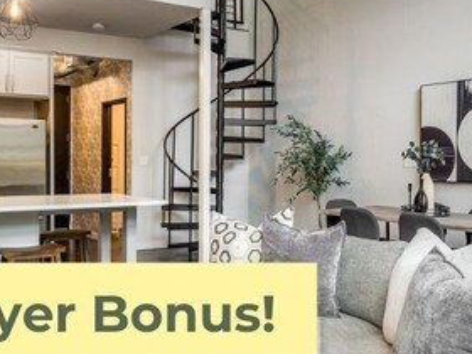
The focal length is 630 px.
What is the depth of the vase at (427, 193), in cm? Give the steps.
Edges: (427, 172), (427, 214)
Real size ≈ 34.8 cm
Size in pixels = 214 - 172 = 42 px
Depth = focal length · real size / size in pixels = 630 · 34.8 / 42 = 522.0 cm
